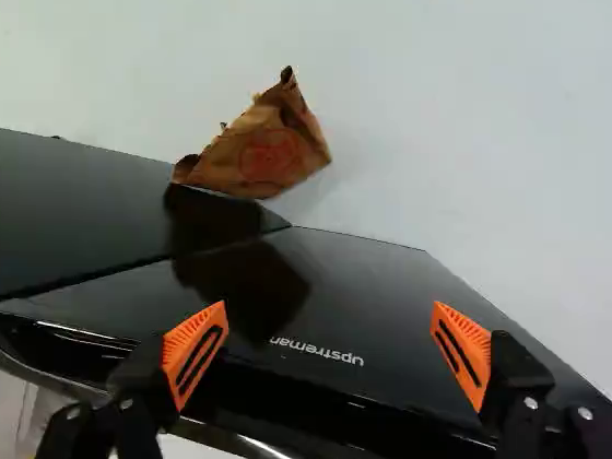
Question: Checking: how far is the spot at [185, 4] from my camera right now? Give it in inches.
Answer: approx. 39.5 inches

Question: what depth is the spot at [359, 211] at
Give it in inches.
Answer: approx. 35.7 inches

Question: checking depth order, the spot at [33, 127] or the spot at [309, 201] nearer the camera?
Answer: the spot at [309, 201]

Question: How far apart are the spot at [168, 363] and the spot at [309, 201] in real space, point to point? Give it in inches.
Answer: approx. 33.5 inches

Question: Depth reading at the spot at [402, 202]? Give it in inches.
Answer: approx. 34.3 inches

